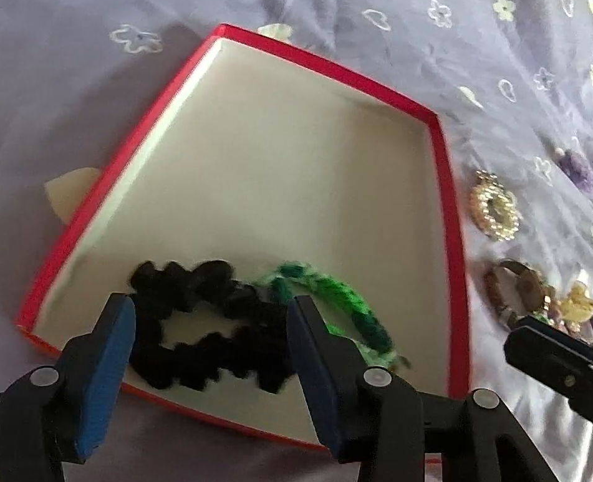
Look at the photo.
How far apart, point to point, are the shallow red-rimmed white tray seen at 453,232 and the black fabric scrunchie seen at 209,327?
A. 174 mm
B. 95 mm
A
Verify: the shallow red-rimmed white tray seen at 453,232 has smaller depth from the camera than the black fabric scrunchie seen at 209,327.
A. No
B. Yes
A
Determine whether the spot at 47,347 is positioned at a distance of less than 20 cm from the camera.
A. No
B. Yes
B
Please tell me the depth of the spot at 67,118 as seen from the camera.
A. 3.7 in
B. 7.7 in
B
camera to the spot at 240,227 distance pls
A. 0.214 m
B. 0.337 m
A
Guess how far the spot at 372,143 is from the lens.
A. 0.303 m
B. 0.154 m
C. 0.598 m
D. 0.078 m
A
